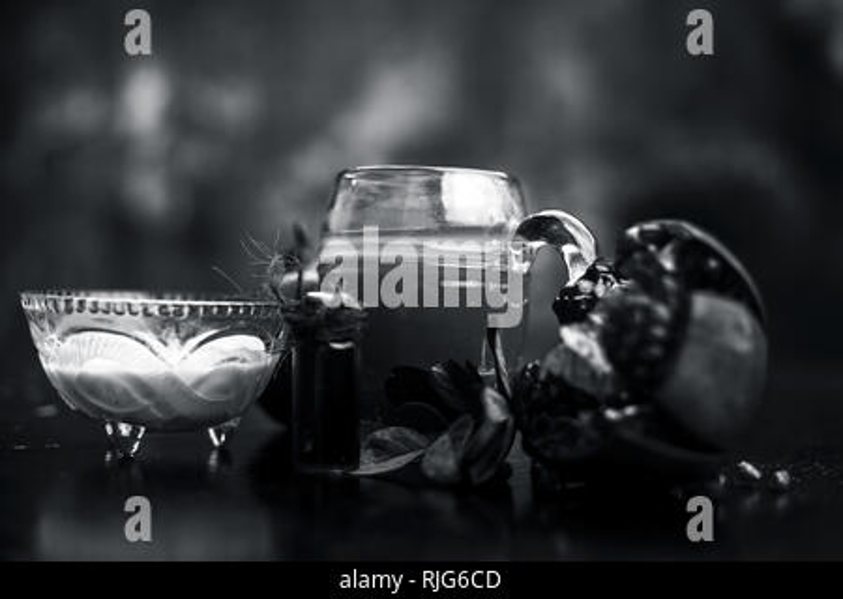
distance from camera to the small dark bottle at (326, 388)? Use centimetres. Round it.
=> 57 centimetres
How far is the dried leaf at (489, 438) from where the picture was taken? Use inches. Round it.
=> 21 inches
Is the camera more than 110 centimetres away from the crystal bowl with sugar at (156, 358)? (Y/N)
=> N
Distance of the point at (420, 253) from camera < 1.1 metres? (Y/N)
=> Y
